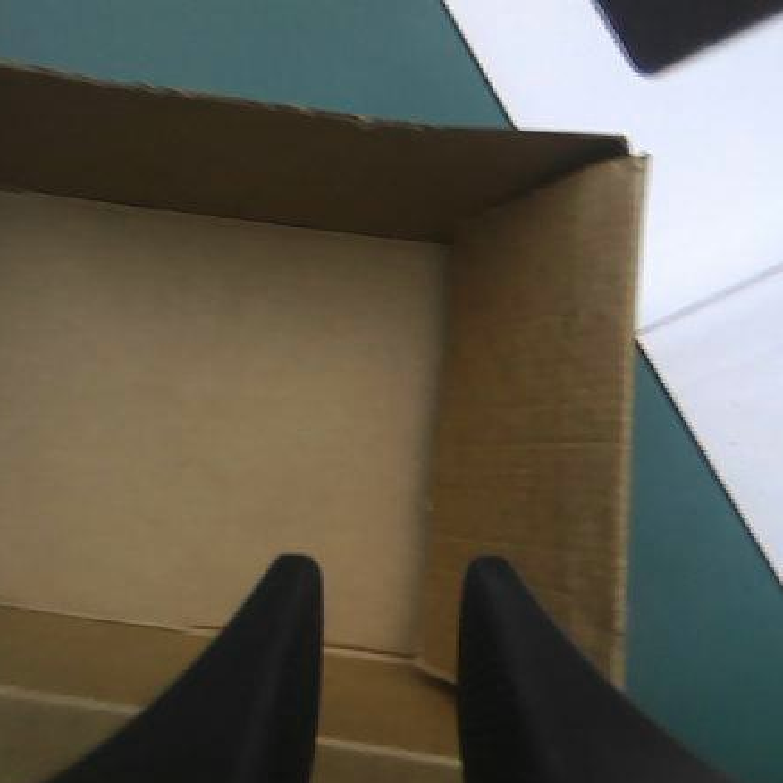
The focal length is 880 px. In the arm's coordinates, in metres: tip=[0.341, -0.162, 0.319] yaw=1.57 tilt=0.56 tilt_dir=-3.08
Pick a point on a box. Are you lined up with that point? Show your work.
Box: pixel (204, 394)
Spot straight below the gripper: (401, 584)
Gap right in the image ~ -0.078 m
Gap up in the image ~ 0.070 m
Image right, in the arm's axes = (cos(yaw), sin(yaw)) = (cos(1.57), sin(1.57)) = (0.001, 1.000)
Image up, in the arm's axes = (-sin(yaw), cos(yaw)) = (-1.000, 0.001)
Move = gap right * image right + gap up * image up = -0.078 * (0.001, 1.000) + 0.070 * (-1.000, 0.001) = (-0.070, -0.078) m
Goal = tip + move = (0.341, -0.162) + (-0.070, -0.078) = (0.271, -0.240) m
Length of the move = sqrt((-0.070)**2 + (-0.078)**2) = 0.105 m
Lined up (within 0.02 m)? 0.105 >= 0.02, so no
